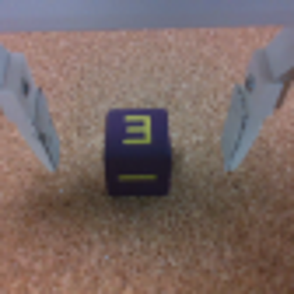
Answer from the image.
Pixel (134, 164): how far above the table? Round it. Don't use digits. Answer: Three centimetres
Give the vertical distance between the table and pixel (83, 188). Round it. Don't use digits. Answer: Zero centimetres
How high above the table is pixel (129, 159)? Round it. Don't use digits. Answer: Three centimetres
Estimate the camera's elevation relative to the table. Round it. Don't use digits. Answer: Seventeen centimetres
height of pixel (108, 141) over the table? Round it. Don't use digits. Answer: Three centimetres
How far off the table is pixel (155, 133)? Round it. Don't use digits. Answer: Three centimetres
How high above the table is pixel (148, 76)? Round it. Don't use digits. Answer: Zero centimetres
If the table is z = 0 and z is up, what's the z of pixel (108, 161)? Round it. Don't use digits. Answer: Three centimetres
